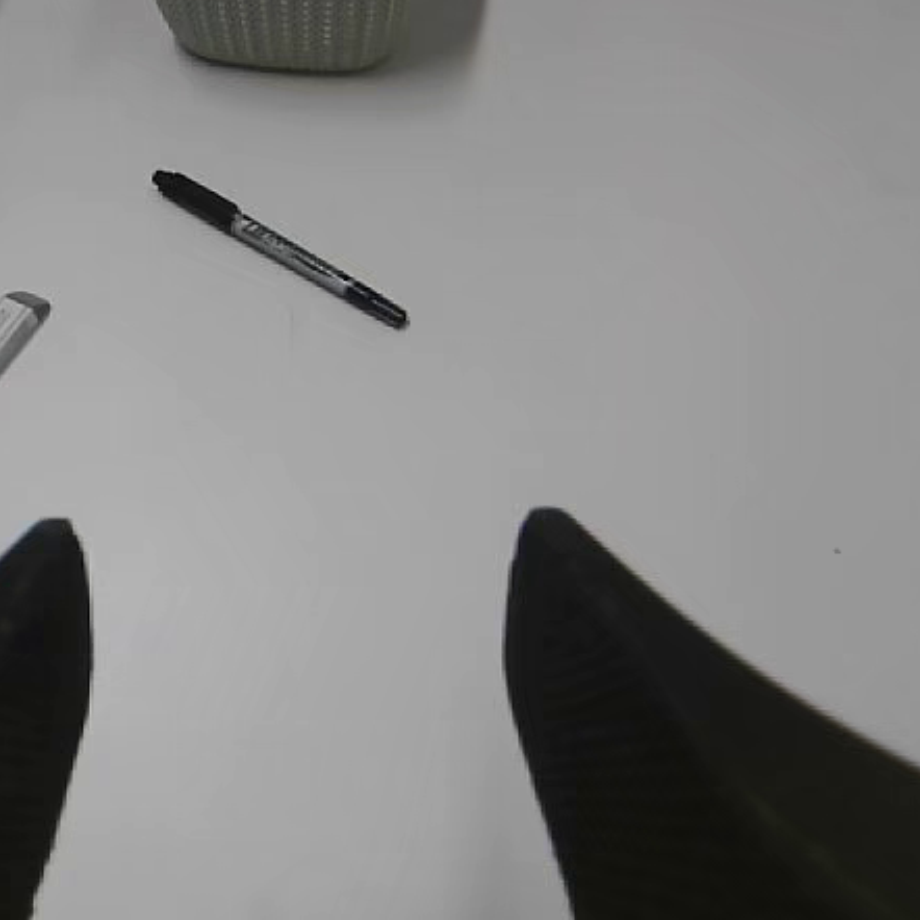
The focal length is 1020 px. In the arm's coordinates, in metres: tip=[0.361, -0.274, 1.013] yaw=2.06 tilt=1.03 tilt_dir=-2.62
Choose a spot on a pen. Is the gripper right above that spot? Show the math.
Pen: pixel (188, 192)
Spot straight below the gripper: (333, 899)
Gap right in the image ≈ -0.056 m
Gap up in the image ≈ 0.288 m
Image right, in the arm's axes = (cos(yaw), sin(yaw)) = (cos(2.06), sin(2.06)) = (-0.470, 0.883)
Image up, in the arm's axes = (-sin(yaw), cos(yaw)) = (-0.883, -0.470)
Move = gap right · image right + gap up · image up = -0.056 · (-0.470, 0.883) + 0.288 · (-0.883, -0.470) = (-0.228, -0.185) m
Target = tip + move = (0.361, -0.274) + (-0.228, -0.185) = (0.133, -0.459) m
Distance to move = √((-0.228)² + (-0.185)²) = 0.294 m
Lined up (within 0.02 m)? 0.294 ≥ 0.02, so no
